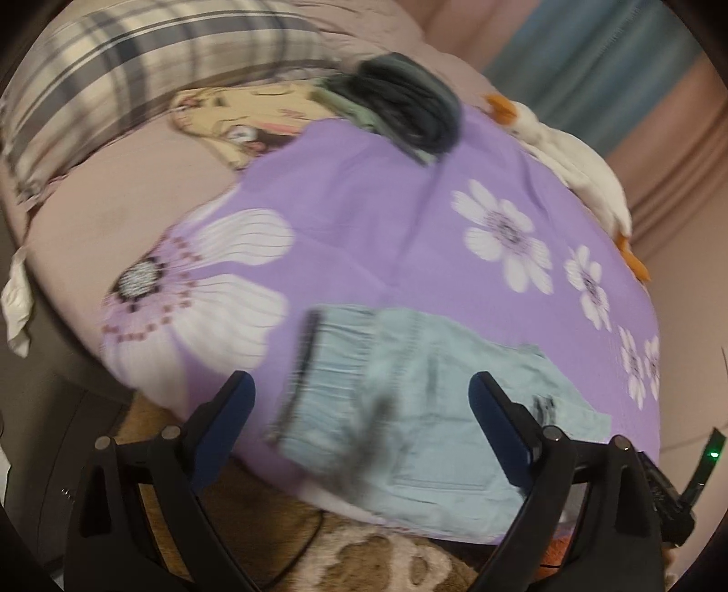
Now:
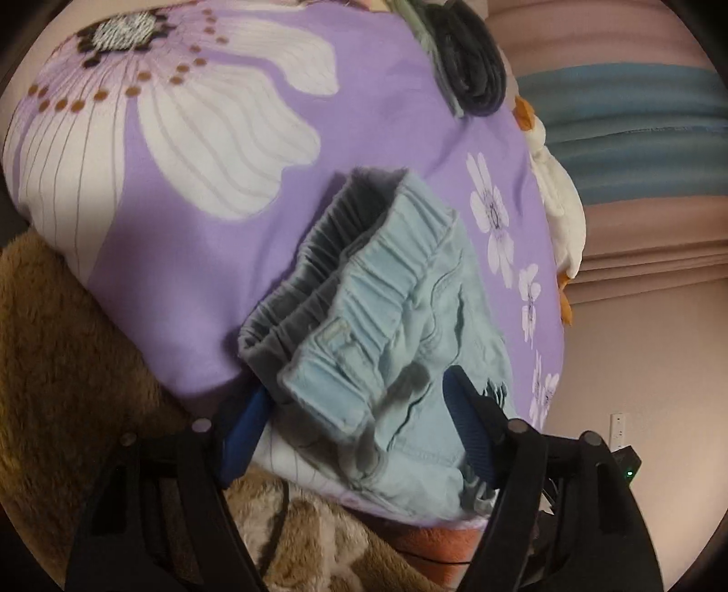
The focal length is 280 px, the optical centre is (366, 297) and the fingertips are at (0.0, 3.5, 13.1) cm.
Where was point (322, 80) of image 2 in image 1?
[275, 243]
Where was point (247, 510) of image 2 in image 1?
[320, 541]
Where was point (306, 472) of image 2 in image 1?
[358, 512]
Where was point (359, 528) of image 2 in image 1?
[442, 556]
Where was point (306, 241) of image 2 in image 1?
[293, 372]
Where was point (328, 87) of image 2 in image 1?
[281, 245]
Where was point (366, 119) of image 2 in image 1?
[322, 249]
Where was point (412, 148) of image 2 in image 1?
[377, 241]
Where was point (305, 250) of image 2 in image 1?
[293, 378]
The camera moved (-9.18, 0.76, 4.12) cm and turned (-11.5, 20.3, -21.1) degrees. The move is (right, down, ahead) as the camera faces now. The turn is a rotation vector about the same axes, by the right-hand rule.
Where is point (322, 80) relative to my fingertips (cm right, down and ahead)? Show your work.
Match in image 1: (275, 243)
Lens distortion: large, but it mostly cancels out here
Without the rotation = (275, 243) rotated by (11.5, -20.3, 21.1) degrees = (181, 104)
Shift in x = 181 − 322 = -141 px
Pixels from centre = 181 − 366 = -185 px
Depth = (focal length × move right − pixels from centre × move ahead) / shift = (280 × (-9.18) − (-185) × 4.12) / (-141) = (-2570.4 − (-762.2)) / (-141) = -1808.2 / (-141) = 12.8 cm
Right of the camera ≈ -2.6 cm
Down from the camera ≈ -12.9 cm
Offset = (right, down, depth) − fingertips = (-2.6, -12.9, 12.8) − (0.0, 3.5, 13.1) = (-2.6, -16.4, -0.3) cm
Between the fingers? no
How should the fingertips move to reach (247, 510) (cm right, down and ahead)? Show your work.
Match in image 1: (320, 541)
Lens distortion: too large to triangulate
Depth ≈ 11.1 cm
Right of the camera ≈ -6.6 cm
Down from the camera ≈ 11.9 cm
Offset = (right, down, depth) − fingertips = (-6.6, 11.9, 11.1) − (0.0, 3.5, 13.1) = (-6.6, 8.4, -2.0) cm
Between the fingers? no
